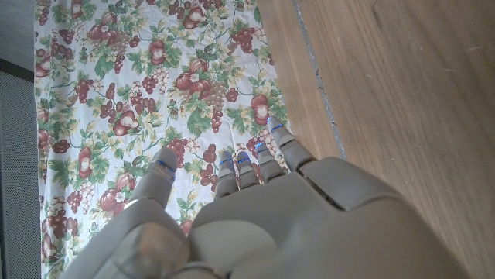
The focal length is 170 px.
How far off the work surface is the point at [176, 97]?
It's 33.4 centimetres up.
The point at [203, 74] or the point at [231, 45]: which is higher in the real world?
It's the point at [203, 74].
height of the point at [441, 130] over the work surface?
It's 0.0 centimetres up.
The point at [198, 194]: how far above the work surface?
It's 31.9 centimetres up.
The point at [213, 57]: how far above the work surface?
It's 18.6 centimetres up.
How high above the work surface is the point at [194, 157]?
It's 31.1 centimetres up.
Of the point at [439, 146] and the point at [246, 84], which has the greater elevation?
The point at [246, 84] is higher.
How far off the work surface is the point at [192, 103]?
Its height is 28.7 centimetres.
